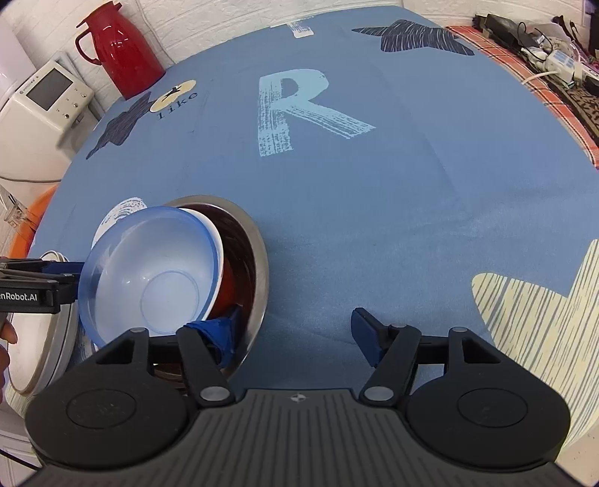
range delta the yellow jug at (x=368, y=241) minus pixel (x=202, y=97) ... can't see any yellow jug
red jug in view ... yep
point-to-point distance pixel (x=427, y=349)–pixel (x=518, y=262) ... 0.136 m
